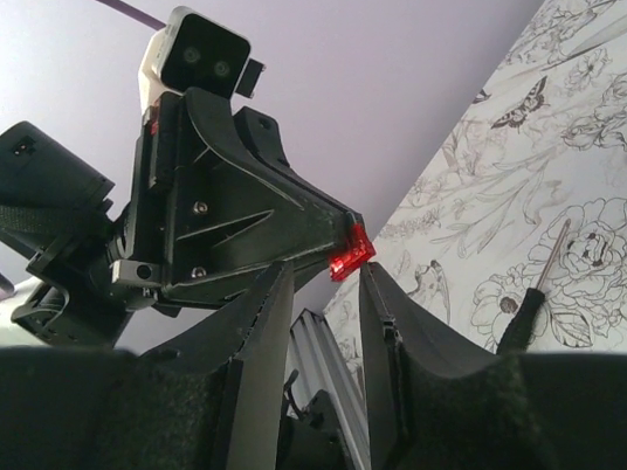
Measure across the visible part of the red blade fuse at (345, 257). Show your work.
Physical span ≈ 1.7 cm
Opposite edges: (330, 273), (367, 236)
Span in the image = √((367 − 330)² + (273 − 236)²) = 52 px
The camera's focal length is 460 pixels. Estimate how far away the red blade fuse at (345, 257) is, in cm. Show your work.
Distance from the camera = focal length × physical span / span in the image = 460 × 1.7 / 52 = 15.0 cm
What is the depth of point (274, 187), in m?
0.173
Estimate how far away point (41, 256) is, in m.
0.262
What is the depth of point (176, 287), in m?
0.182
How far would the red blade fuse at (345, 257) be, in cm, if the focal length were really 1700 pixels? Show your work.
Distance from the camera = focal length × physical span / span in the image = 1700 × 1.7 / 52 = 55.6 cm
